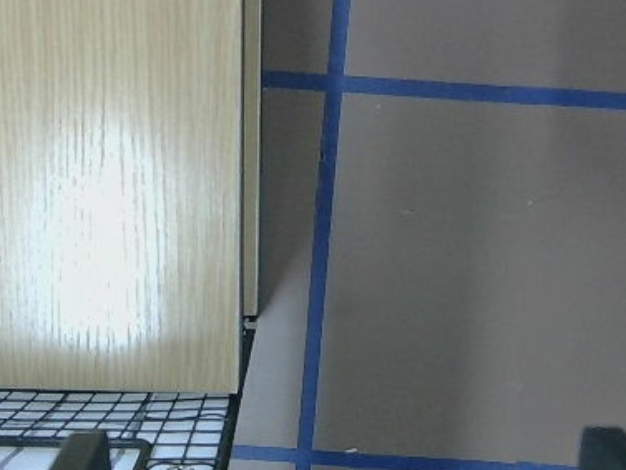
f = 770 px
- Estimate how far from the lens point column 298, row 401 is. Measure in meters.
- approx. 0.480 m
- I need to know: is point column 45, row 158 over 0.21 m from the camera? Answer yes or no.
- yes
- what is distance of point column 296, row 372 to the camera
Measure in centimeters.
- approx. 47.9 cm
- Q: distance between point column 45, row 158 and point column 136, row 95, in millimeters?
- approx. 59 mm
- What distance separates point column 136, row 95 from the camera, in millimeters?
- approx. 403 mm
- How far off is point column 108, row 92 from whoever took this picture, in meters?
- approx. 0.401 m
